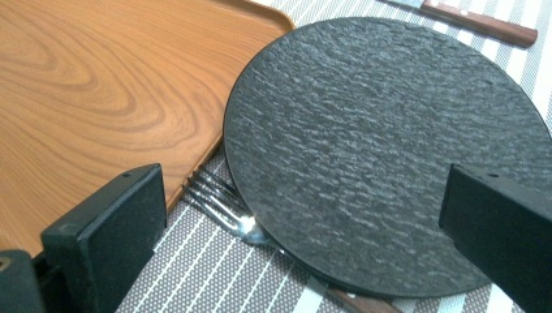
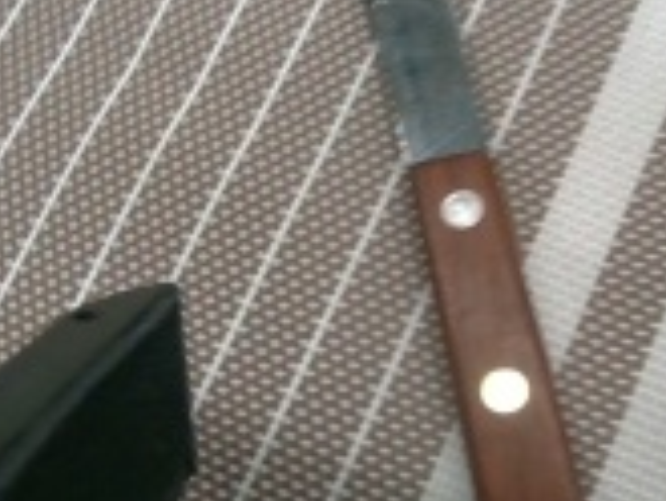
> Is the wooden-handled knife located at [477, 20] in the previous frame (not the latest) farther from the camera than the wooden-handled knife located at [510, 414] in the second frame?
Yes.
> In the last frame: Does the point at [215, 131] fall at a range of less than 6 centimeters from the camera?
No.
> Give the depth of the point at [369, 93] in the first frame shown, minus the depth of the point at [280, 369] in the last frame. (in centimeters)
7.2 centimeters.
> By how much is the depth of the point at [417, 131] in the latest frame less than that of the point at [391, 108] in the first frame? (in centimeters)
6.7 centimeters.
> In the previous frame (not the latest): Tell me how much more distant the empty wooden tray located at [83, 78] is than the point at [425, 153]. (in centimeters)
4.8 centimeters.
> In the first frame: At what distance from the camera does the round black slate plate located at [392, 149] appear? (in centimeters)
18.7 centimeters.
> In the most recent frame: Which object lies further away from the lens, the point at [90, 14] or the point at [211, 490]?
The point at [90, 14].
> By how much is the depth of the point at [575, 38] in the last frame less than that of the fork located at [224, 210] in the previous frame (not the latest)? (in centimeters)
4.2 centimeters.
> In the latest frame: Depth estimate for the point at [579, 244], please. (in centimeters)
13.1 centimeters.
